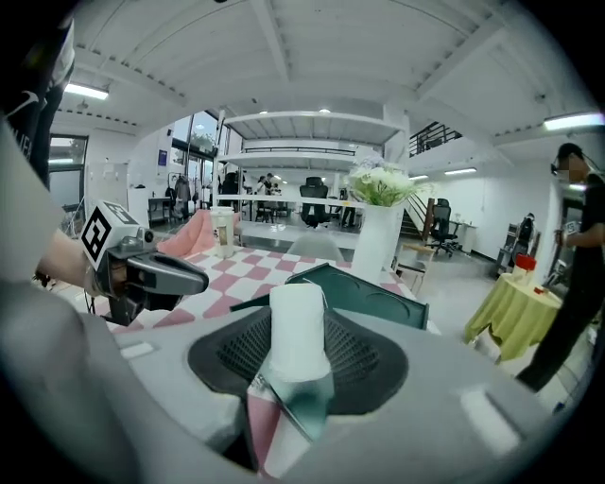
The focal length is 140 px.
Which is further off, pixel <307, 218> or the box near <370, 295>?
pixel <307, 218>
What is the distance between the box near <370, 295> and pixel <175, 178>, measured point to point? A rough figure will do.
5.6 m
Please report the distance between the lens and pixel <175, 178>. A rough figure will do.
3.5 m
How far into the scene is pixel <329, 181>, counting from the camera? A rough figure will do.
6.3 m
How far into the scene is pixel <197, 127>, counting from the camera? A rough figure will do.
3.8 m
